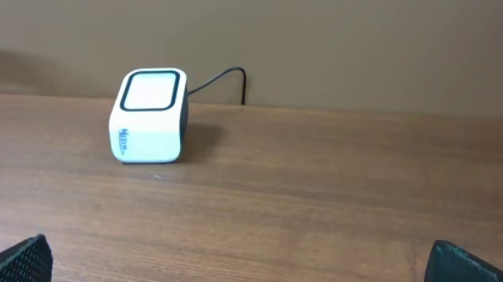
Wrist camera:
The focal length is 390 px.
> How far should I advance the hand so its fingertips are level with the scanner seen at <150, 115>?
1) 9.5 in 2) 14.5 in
2) 14.5 in
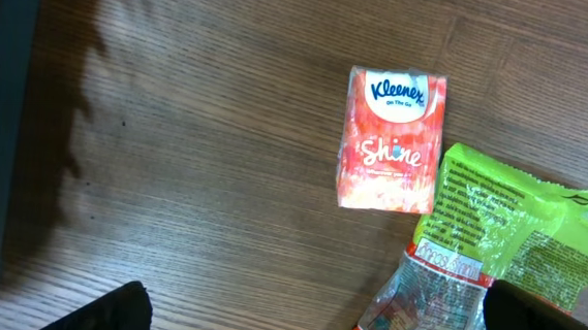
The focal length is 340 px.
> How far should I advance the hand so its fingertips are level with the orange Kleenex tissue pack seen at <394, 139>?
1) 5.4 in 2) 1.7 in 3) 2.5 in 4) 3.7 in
4) 3.7 in
